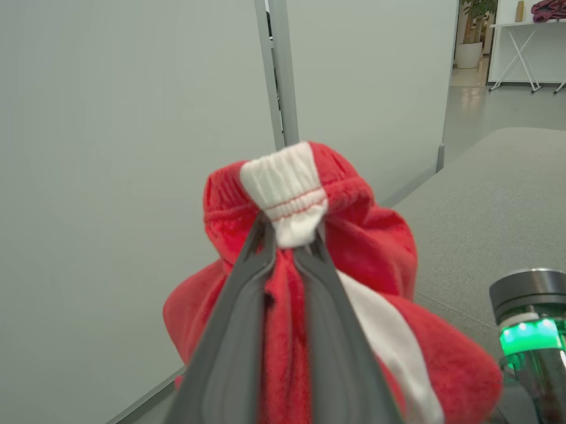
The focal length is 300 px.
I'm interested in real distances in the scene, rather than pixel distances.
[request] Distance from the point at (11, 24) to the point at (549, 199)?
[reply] 103.0 cm.
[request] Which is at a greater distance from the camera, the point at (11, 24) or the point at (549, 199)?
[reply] The point at (549, 199).
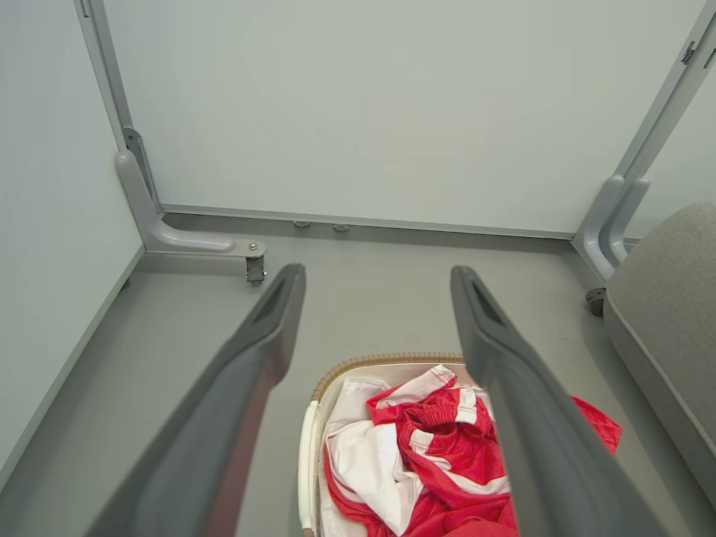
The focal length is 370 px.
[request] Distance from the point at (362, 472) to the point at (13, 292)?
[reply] 41.6 cm.
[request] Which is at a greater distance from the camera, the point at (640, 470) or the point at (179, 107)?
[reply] The point at (179, 107).
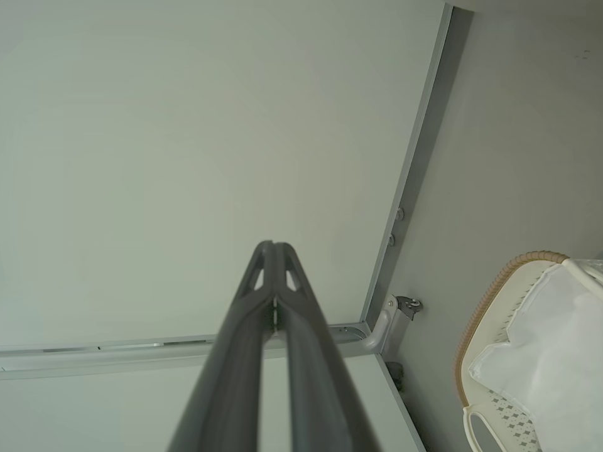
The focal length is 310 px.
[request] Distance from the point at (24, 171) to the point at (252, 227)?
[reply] 52.2 cm.
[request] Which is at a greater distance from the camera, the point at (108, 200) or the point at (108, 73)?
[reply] The point at (108, 200).
